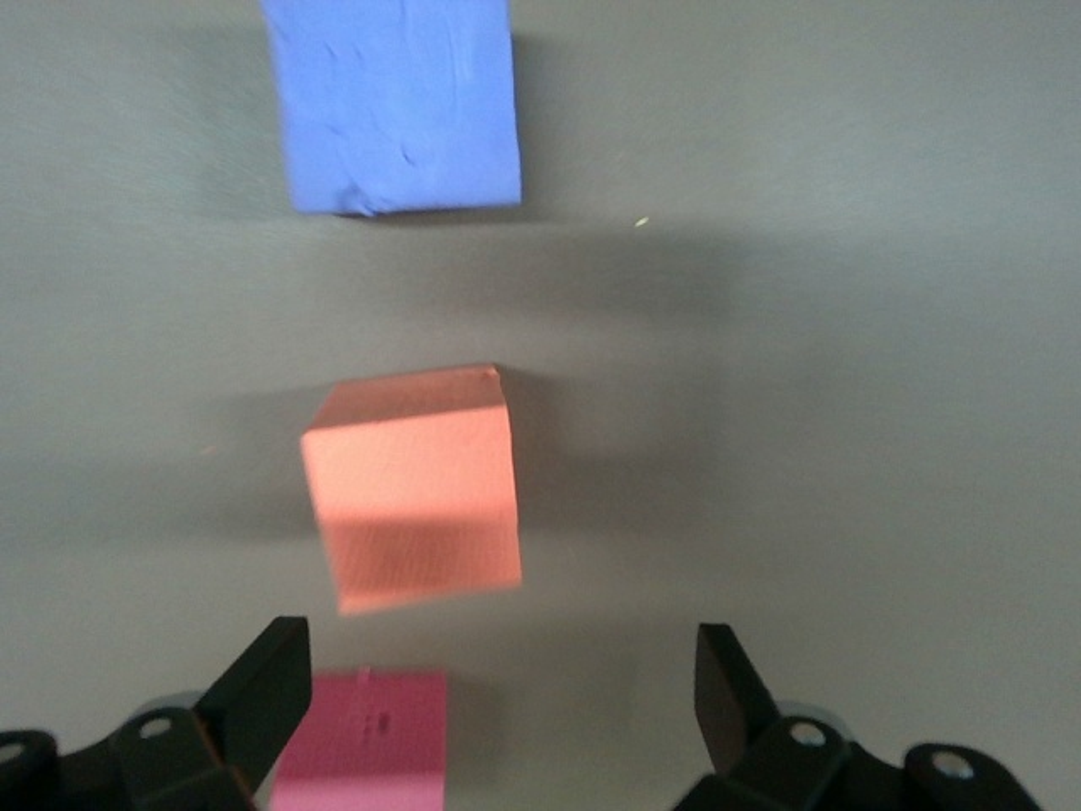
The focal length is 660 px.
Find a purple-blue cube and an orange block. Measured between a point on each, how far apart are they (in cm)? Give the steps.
Purple-blue cube: at (406, 103), depth: about 17.2 cm
Orange block: at (412, 490), depth: about 19.1 cm
Difference across the image: about 10.4 cm
Depth difference = 19.1 - 17.2 = 1.9 cm
Total distance = sqrt(difference across the image^2 + depth difference^2) = sqrt(10.4^2 + 1.9^2) = 10.6 cm
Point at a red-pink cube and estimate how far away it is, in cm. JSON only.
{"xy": [358, 739], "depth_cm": 25.0}
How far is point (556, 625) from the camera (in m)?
0.29
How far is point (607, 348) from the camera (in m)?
0.26
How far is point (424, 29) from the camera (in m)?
0.17
